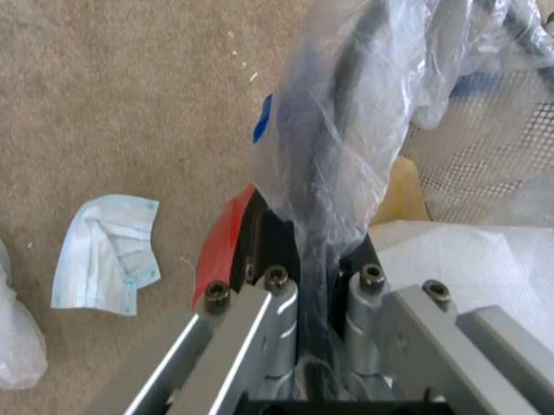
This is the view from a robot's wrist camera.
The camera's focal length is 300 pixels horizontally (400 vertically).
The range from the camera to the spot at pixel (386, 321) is 8.5 cm.
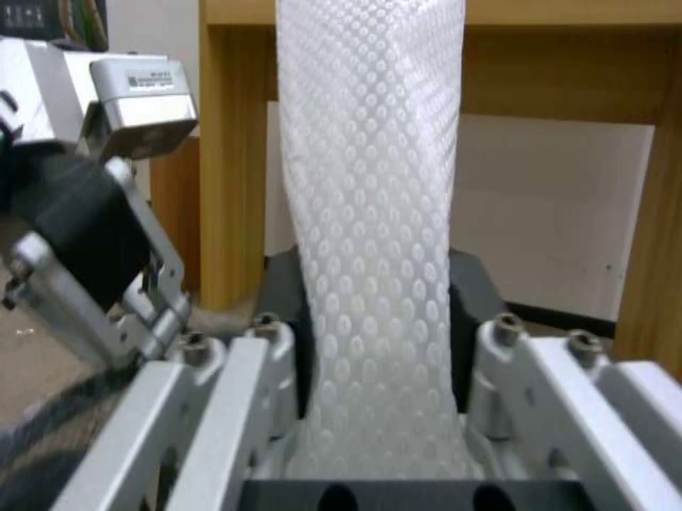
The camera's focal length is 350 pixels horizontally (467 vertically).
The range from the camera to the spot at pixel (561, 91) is 112.1 cm.
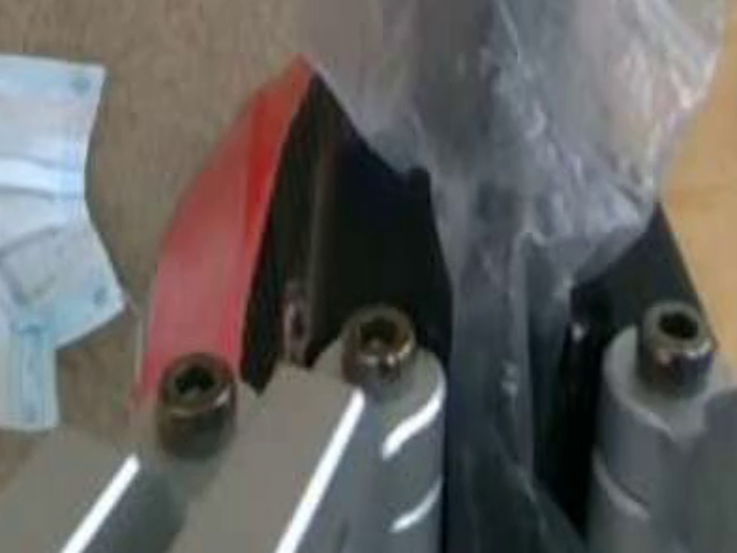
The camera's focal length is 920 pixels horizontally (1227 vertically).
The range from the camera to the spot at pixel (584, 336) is 10.1 cm.
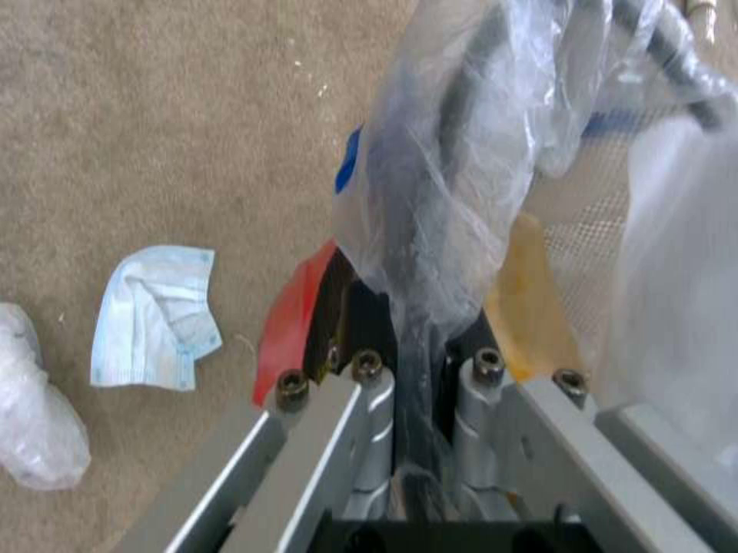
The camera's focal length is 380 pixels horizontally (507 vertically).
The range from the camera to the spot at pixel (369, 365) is 9.1 cm.
